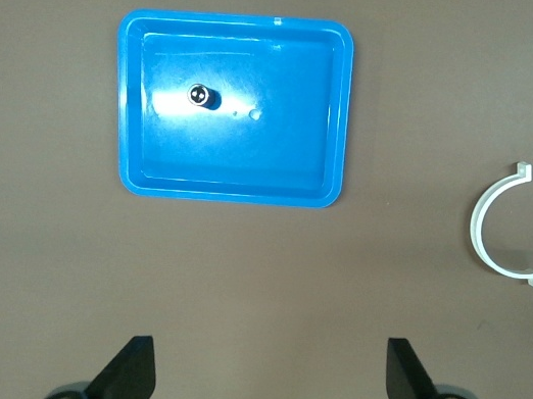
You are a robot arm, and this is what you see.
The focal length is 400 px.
1. Pushing the white curved clip from its right side in the image, would it travel toward the middle or the edge of the photo?
The middle
2. Of two statements, 'the white curved clip is left of the centre' and 'the white curved clip is right of the centre', which is false, the second or the first?
The first
